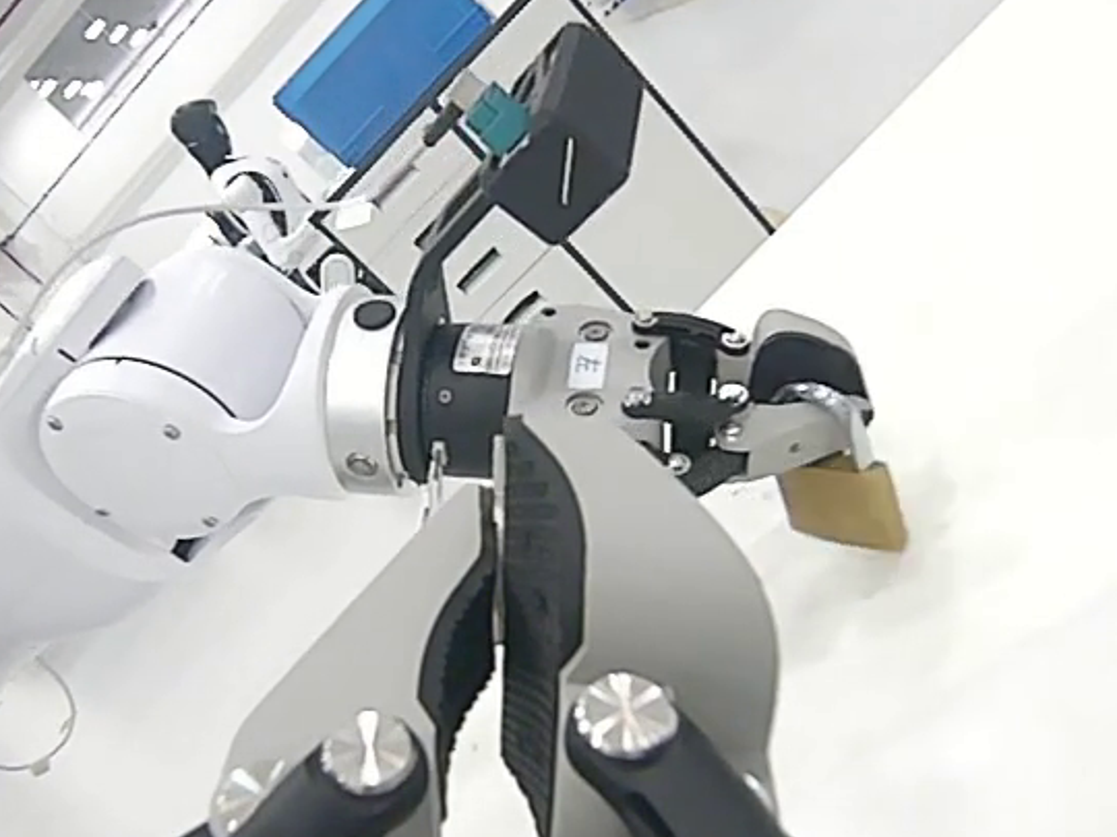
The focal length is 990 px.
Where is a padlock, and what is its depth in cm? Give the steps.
Pixel: (847, 505)
Opposite edges: (780, 490), (900, 512)
Size in the image = √((900 - 780)² + (512 - 490)²) = 122 px
True size ≈ 4.2 cm
Distance = focal length · true size / size in the image = 990 · 4.2 / 122 = 34.1 cm
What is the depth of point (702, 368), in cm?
35.8
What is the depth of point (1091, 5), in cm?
48.4
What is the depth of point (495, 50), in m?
2.13
